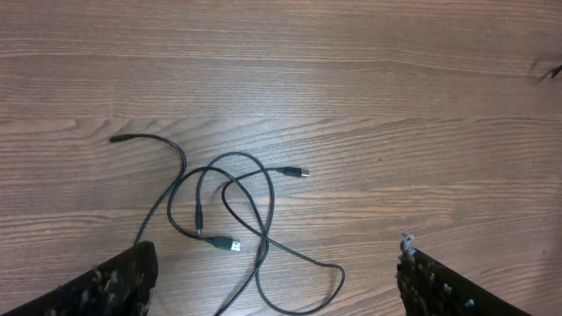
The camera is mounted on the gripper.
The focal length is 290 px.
[request] Please report the distance between the lens and the surface at (115, 32).
A: 397 millimeters B: 215 millimeters C: 733 millimeters
[reply] A: 397 millimeters
[request] camera to the surface at (215, 45) distance pls
A: 232 millimeters B: 430 millimeters
[reply] B: 430 millimeters
[request] Straight-line distance, the surface at (547, 53) to the surface at (215, 45)?
A: 1002 millimeters B: 685 millimeters C: 467 millimeters D: 1468 millimeters
[reply] B: 685 millimeters
[request] Tell me the distance from the camera to the surface at (547, 53).
A: 1272 millimeters B: 598 millimeters
[reply] B: 598 millimeters
